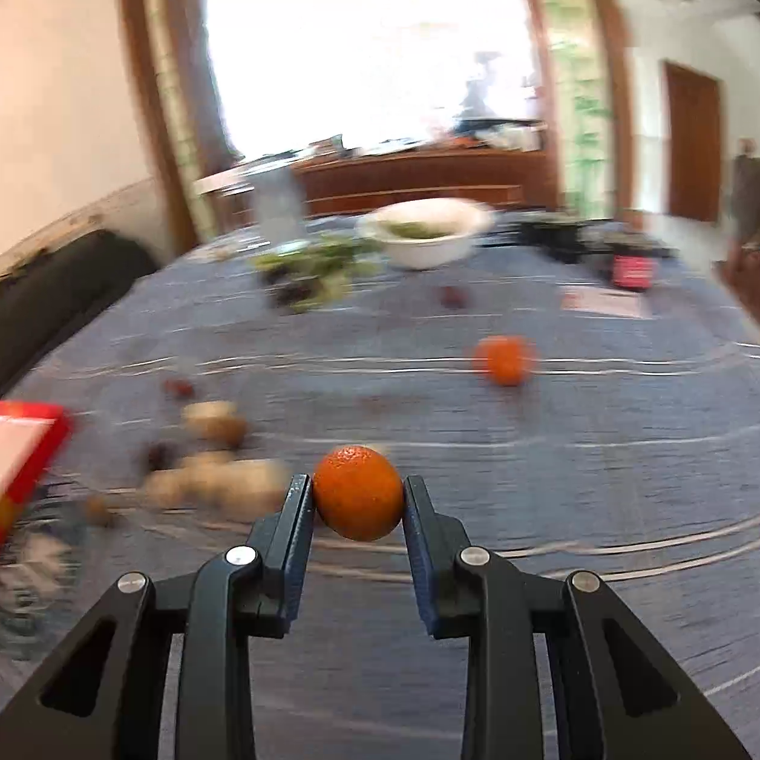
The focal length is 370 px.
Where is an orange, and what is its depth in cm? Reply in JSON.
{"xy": [356, 486], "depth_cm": 11.1}
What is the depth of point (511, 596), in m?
0.06
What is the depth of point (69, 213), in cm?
104.6
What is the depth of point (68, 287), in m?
0.94
